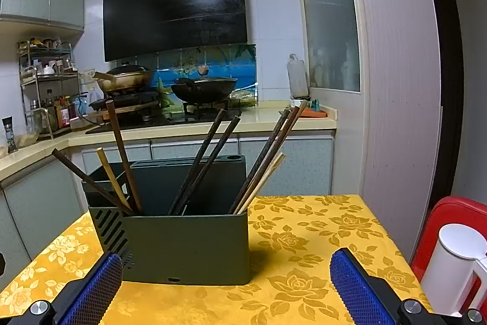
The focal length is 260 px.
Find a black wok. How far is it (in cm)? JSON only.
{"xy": [199, 90], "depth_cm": 108.1}
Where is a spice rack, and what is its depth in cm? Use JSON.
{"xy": [63, 82], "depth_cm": 135.6}
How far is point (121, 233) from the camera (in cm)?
31.5
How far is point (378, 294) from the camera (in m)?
0.073
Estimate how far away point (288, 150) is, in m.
0.993
